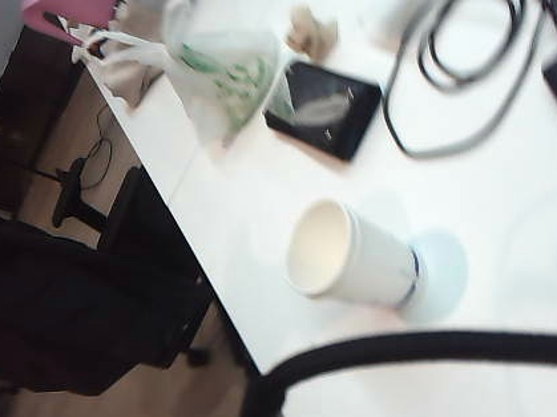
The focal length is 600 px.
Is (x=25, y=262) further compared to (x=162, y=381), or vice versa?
(x=162, y=381)

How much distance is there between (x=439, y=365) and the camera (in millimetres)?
434

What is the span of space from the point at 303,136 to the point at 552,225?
31.1cm

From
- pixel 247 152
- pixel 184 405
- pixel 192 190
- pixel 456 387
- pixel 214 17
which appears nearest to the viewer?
pixel 456 387

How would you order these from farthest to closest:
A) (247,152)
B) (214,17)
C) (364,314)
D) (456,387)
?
1. (214,17)
2. (247,152)
3. (364,314)
4. (456,387)

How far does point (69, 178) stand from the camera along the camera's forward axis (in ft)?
6.730

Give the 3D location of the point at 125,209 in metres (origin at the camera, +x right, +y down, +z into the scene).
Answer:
(-0.401, 0.002, 1.615)

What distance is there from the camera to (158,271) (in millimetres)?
1611

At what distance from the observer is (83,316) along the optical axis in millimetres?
1525

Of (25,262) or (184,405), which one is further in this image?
(184,405)

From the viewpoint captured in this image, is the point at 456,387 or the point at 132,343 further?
the point at 132,343

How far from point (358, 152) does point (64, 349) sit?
1.211 meters

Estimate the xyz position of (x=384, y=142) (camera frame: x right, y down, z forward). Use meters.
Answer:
(0.101, -0.062, 0.569)

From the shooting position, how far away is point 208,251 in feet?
2.604

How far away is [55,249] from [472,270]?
1256 mm

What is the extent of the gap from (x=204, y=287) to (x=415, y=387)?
1.290 m

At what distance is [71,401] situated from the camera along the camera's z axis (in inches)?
121.04

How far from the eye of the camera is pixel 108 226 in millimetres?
1642

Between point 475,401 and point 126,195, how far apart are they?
136.3cm

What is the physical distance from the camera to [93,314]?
153.6cm

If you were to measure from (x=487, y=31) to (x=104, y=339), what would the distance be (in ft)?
4.305

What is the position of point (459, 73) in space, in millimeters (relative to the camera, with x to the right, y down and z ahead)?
(155, -116, 515)

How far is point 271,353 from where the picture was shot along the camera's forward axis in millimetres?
604
